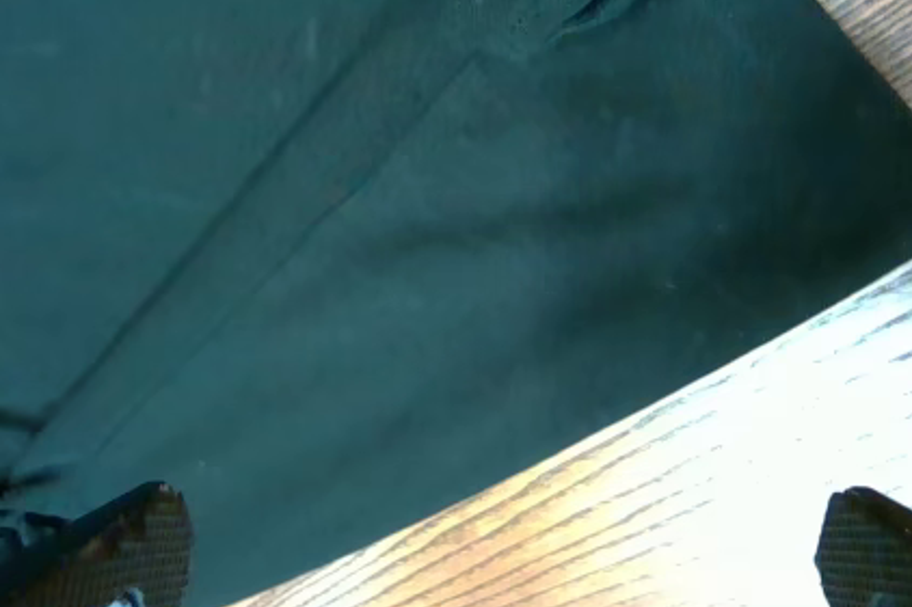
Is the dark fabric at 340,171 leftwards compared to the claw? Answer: Yes.
